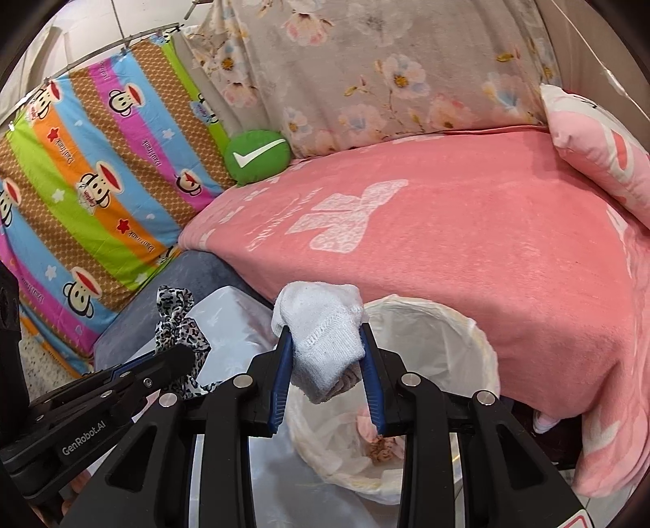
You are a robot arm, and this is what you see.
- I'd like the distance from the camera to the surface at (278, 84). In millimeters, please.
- roughly 860 millimeters
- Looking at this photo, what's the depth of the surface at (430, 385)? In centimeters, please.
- roughly 7.5 centimeters
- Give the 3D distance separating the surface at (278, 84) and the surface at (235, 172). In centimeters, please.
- roughly 51.6 centimeters
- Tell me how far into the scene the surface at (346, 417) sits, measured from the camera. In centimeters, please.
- roughly 37.6 centimeters
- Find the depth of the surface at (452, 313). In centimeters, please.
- roughly 28.0 centimeters
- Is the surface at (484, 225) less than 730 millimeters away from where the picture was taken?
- yes
